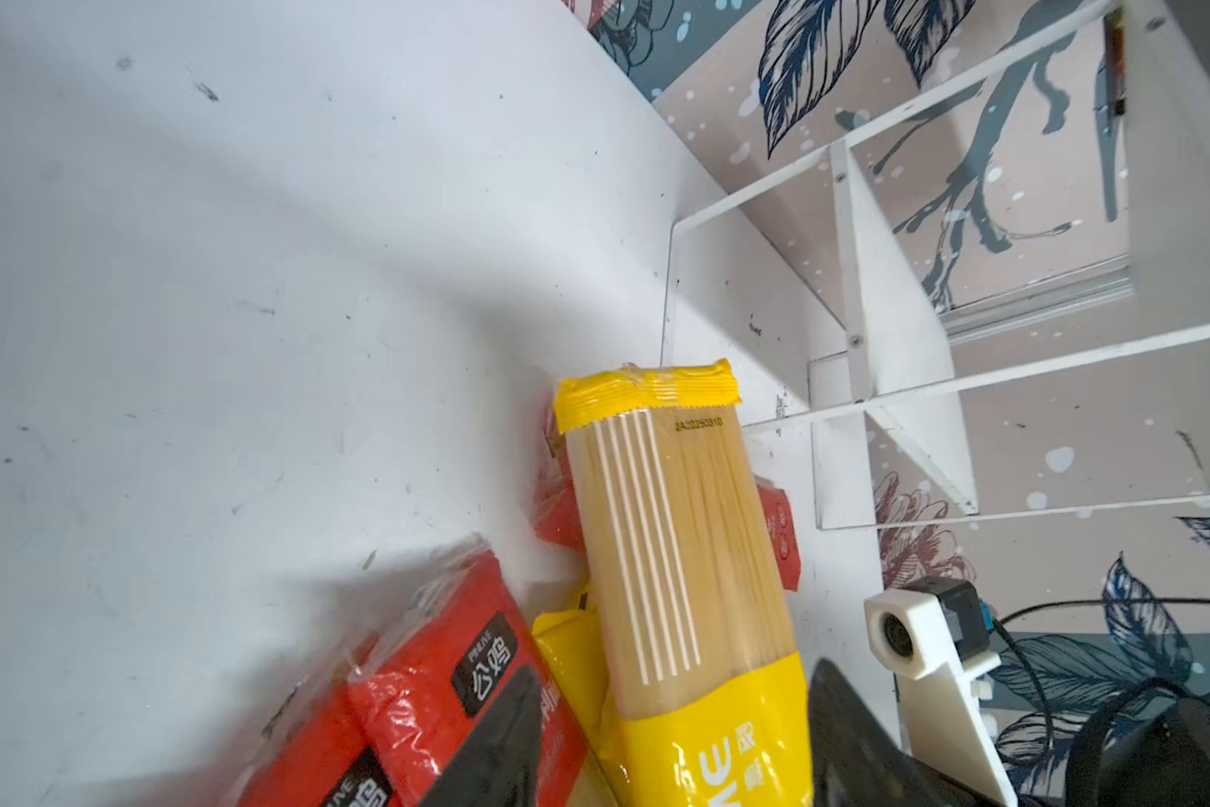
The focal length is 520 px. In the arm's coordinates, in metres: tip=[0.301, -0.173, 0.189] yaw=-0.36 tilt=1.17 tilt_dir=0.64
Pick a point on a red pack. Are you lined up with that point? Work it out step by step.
Red pack: pixel (438, 665)
Going straight down, the gripper lands at: (292, 664)
Error right in the image ~ 0.035 m
Error up in the image ~ -0.001 m
Image right, in the arm's axes = (cos(yaw), sin(yaw)) = (cos(-0.36), sin(-0.36)) = (0.936, -0.352)
Image up, in the arm's axes = (-sin(yaw), cos(yaw)) = (0.352, 0.936)
Move = error right * image right + error up * image up = 0.035 * (0.936, -0.352) + (-0.001) * (0.352, 0.936) = (0.032, -0.013) m
Target = tip + move = (0.301, -0.173) + (0.032, -0.013) = (0.333, -0.186) m
Length of the move = sqrt(0.032**2 + (-0.013)**2) = 0.035 m
Lined up (within 0.02 m)? 0.035 >= 0.02, so no
